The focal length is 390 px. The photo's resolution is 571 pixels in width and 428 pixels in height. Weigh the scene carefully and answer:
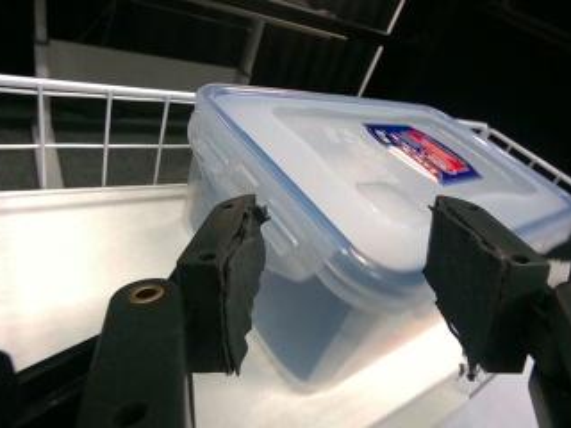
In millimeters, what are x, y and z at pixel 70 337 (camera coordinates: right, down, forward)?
(-175, 101, 325)

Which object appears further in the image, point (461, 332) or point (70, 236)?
point (70, 236)

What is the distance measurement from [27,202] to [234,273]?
0.425 metres

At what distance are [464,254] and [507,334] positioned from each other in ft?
0.065

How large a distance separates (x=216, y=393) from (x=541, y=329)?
30.0 centimetres

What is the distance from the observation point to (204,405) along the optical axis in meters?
0.313

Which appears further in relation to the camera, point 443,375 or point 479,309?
point 443,375

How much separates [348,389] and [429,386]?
3.73 inches

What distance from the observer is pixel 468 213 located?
0.321 feet

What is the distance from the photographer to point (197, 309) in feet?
0.260

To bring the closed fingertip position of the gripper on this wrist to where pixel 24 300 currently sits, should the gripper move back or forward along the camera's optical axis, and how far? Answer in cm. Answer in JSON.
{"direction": "forward", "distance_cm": 22.5}

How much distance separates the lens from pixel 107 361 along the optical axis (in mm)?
59

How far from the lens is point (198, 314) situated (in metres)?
0.080

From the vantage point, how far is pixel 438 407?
1.231 feet

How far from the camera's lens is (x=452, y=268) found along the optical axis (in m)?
0.097

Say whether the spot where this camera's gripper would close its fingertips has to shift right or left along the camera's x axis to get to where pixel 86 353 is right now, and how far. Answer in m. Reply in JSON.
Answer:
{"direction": "left", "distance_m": 0.050}

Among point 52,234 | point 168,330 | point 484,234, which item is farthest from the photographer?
point 52,234

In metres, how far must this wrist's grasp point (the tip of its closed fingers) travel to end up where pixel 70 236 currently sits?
0.371

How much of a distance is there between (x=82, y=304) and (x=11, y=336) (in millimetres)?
54

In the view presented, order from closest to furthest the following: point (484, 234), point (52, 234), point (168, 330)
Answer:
point (168, 330) → point (484, 234) → point (52, 234)

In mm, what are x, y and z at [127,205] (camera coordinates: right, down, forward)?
(-181, -9, 457)

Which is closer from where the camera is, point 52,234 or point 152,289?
point 152,289

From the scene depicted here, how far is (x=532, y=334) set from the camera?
75mm

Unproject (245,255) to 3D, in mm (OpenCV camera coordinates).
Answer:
(-9, 10, 90)

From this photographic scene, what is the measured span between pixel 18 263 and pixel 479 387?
0.484 meters

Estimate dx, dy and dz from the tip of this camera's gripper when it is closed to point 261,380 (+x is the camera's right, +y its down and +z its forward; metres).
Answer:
(-0.037, 0.140, 0.230)

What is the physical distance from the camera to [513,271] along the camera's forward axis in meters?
0.074
